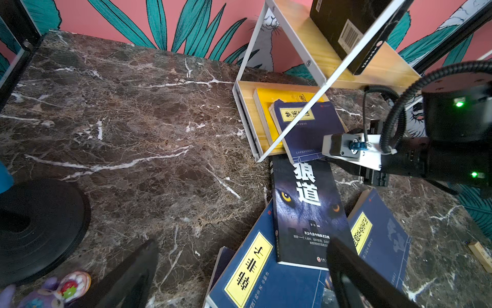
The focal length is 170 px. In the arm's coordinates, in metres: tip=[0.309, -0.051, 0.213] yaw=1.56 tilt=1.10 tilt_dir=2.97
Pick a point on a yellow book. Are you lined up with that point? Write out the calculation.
Yellow book: pixel (279, 95)
Spot straight below the gripper: (197, 267)
Error right in the picture ~ 0.147 m
Error up in the picture ~ 0.323 m
Picture right, in the arm's axes = (cos(yaw), sin(yaw)) = (cos(1.56), sin(1.56)) = (0.011, 1.000)
Picture up, in the arm's axes = (-sin(yaw), cos(yaw)) = (-1.000, 0.011)
Move = error right * picture right + error up * picture up = 0.147 * (0.011, 1.000) + 0.323 * (-1.000, 0.011) = (-0.321, 0.151) m
New position = tip + move = (0.309, -0.051) + (-0.321, 0.151) = (-0.012, 0.100) m
Distance to move = sqrt((-0.321)**2 + 0.151**2) = 0.355 m
Lined up (within 0.02 m)? 0.355 >= 0.02, so no
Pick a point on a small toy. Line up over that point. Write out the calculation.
Small toy: pixel (67, 288)
Spot straight below the gripper: (197, 267)
Error right in the picture ~ -0.138 m
Error up in the picture ~ -0.019 m
Picture right, in the arm's axes = (cos(yaw), sin(yaw)) = (cos(1.56), sin(1.56)) = (0.011, 1.000)
Picture up, in the arm's axes = (-sin(yaw), cos(yaw)) = (-1.000, 0.011)
Move = error right * picture right + error up * picture up = -0.138 * (0.011, 1.000) + (-0.019) * (-1.000, 0.011) = (0.017, -0.138) m
New position = tip + move = (0.309, -0.051) + (0.017, -0.138) = (0.326, -0.189) m
Distance to move = sqrt(0.017**2 + (-0.138)**2) = 0.139 m
Lined up before moving (within 0.02 m)? 0.139 >= 0.02, so no
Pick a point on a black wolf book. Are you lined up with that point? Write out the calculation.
Black wolf book: pixel (306, 213)
Spot straight below the gripper: (197, 267)
Error right in the picture ~ 0.182 m
Error up in the picture ~ 0.076 m
Picture right, in the arm's axes = (cos(yaw), sin(yaw)) = (cos(1.56), sin(1.56)) = (0.011, 1.000)
Picture up, in the arm's axes = (-sin(yaw), cos(yaw)) = (-1.000, 0.011)
Move = error right * picture right + error up * picture up = 0.182 * (0.011, 1.000) + 0.076 * (-1.000, 0.011) = (-0.074, 0.183) m
New position = tip + move = (0.309, -0.051) + (-0.074, 0.183) = (0.235, 0.132) m
Distance to move = sqrt((-0.074)**2 + 0.183**2) = 0.197 m
Lined up (within 0.02 m)? 0.197 >= 0.02, so no
